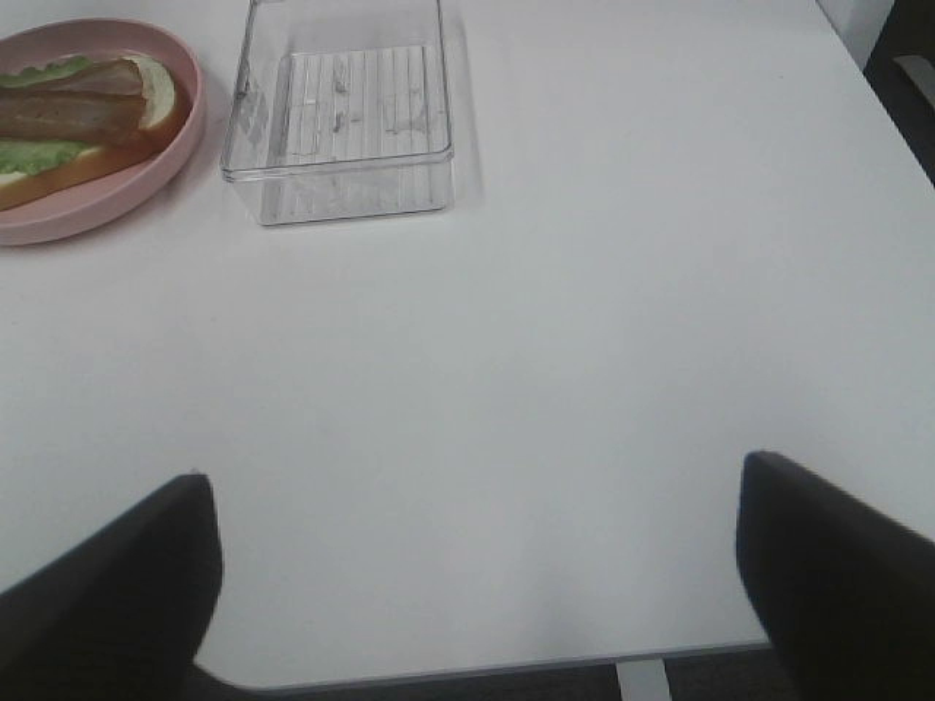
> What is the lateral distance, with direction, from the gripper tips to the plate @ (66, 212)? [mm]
226 millimetres to the left.
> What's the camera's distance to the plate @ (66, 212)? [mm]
428 millimetres.
